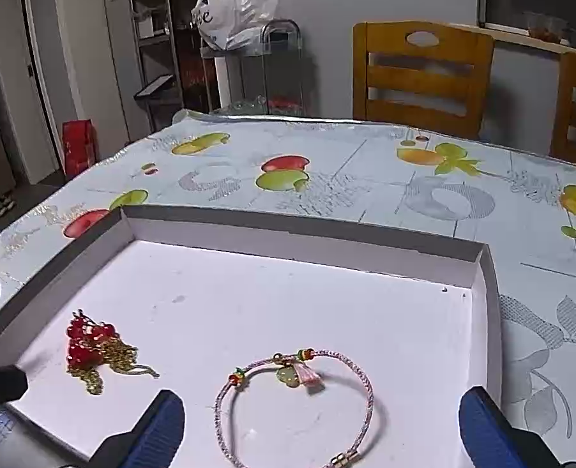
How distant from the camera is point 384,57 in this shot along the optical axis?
1118 mm

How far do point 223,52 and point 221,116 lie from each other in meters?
0.666

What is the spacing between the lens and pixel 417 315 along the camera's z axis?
22.6 centimetres

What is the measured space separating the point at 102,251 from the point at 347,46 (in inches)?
45.62

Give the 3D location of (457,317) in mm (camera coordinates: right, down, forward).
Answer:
(104, 49, 221)

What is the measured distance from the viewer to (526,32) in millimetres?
932

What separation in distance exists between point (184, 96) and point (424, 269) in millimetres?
2472

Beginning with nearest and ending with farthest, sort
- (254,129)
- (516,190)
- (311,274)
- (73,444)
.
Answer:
1. (73,444)
2. (311,274)
3. (516,190)
4. (254,129)

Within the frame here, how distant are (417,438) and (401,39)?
3.708 ft

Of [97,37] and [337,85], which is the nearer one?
[337,85]

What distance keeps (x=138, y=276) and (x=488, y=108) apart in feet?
3.830

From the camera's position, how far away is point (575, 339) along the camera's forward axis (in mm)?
196

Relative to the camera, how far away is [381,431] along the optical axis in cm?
16.5

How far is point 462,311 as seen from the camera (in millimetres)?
225

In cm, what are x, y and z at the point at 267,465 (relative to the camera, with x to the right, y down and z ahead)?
(-1.1, 10.4, 15.6)

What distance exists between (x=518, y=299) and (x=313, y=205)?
7.76 inches

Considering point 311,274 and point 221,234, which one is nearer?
point 311,274

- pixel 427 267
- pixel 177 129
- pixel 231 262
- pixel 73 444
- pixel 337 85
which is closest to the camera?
pixel 73 444

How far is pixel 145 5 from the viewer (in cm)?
215.5

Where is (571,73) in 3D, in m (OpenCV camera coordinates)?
(0.723, -0.462, 0.778)

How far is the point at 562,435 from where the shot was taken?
0.476 ft

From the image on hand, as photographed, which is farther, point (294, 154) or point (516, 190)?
point (294, 154)

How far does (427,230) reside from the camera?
313 millimetres
